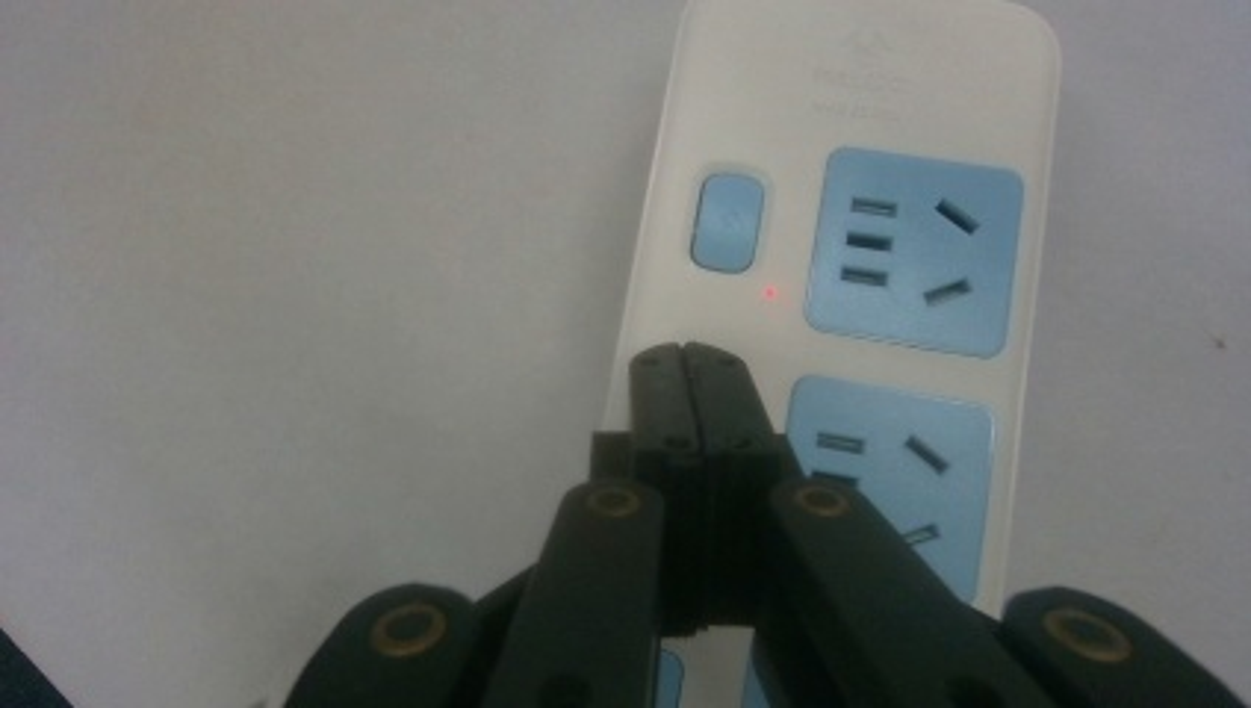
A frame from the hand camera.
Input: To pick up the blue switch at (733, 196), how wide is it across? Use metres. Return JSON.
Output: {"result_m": 0.012}
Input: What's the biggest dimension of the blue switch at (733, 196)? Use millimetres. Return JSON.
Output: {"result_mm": 17}
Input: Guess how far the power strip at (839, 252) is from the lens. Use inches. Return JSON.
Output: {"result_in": 4.4}
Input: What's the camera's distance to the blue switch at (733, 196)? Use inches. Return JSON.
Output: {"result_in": 4.5}
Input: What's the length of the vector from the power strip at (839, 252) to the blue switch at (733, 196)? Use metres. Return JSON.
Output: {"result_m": 0.021}
